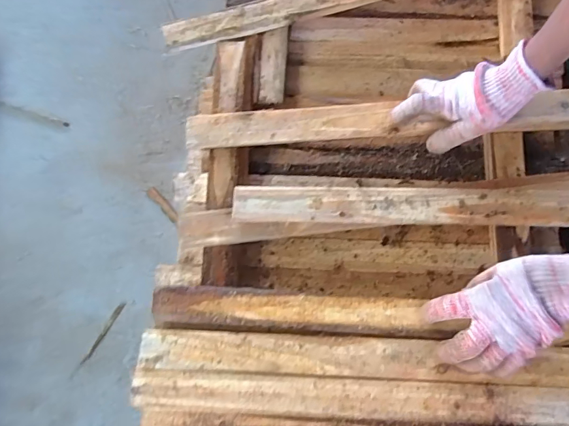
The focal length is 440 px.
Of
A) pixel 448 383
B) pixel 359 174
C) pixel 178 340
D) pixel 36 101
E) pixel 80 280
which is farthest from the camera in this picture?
pixel 36 101

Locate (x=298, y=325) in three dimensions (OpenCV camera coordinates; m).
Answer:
(0.019, 0.127, 0.497)

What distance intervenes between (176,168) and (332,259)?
127.3 cm

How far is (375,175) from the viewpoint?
574 mm

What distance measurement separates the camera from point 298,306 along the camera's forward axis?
19.69 inches

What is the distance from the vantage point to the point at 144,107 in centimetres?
182.0

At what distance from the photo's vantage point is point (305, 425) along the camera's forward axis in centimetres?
47.4

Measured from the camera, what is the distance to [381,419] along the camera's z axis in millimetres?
460

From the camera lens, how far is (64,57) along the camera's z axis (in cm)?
195.7

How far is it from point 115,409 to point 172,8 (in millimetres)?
1558

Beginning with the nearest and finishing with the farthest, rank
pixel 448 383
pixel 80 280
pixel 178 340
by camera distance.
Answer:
pixel 448 383, pixel 178 340, pixel 80 280

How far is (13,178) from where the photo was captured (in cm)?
184.6

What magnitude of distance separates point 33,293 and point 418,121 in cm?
162.9

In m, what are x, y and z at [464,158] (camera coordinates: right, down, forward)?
(0.245, -0.074, 0.559)

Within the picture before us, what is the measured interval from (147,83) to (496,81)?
1615mm

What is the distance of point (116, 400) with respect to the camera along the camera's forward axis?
1582mm

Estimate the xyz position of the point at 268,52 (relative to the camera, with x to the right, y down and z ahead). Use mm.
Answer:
(-18, -224, 612)

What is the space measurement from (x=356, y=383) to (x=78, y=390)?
143.6cm

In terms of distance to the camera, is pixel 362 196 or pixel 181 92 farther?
pixel 181 92

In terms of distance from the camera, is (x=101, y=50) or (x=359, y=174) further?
(x=101, y=50)

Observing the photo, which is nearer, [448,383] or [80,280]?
[448,383]

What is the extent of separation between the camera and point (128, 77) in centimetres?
185.5

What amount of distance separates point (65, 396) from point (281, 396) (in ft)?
4.655
